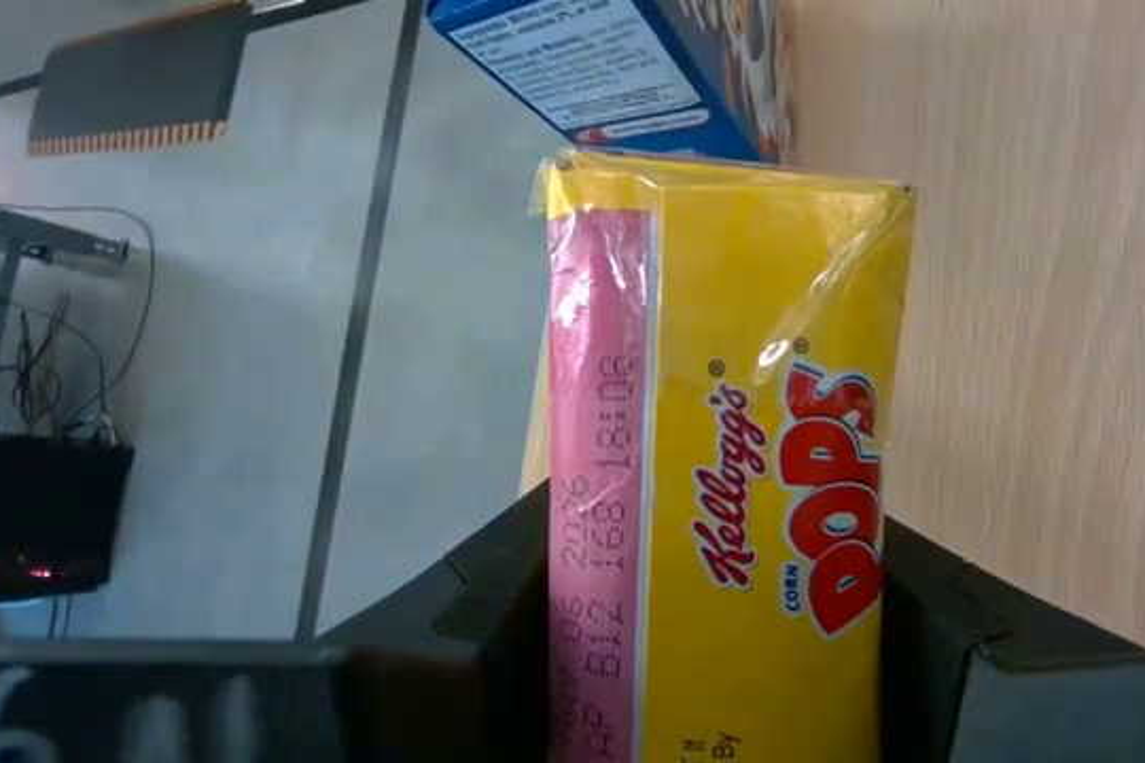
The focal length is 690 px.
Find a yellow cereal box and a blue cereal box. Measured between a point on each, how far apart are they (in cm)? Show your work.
Yellow cereal box: at (730, 265), depth ≈ 6.9 cm
Blue cereal box: at (654, 75), depth ≈ 14.4 cm
Difference across the image ≈ 5.4 cm
Depth difference = 14.4 - 6.9 = 7.5 cm
Total distance = √(difference across the image² + depth difference²) = √(5.4² + 7.5²) = 9.2 cm
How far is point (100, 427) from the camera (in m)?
2.33
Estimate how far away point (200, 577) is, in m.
1.98
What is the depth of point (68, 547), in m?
2.11
